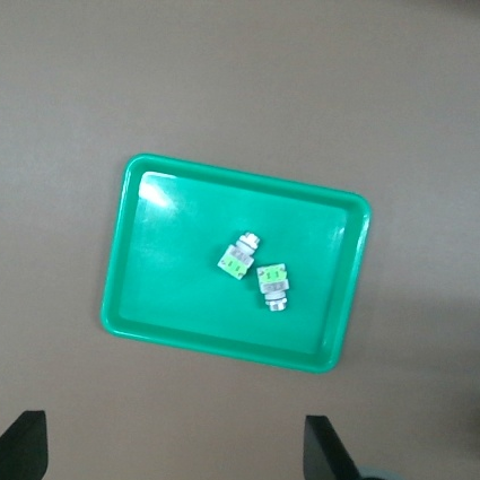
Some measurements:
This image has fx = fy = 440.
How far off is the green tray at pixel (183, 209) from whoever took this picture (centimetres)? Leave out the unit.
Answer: 61.3
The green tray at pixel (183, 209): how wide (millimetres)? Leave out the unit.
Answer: 336
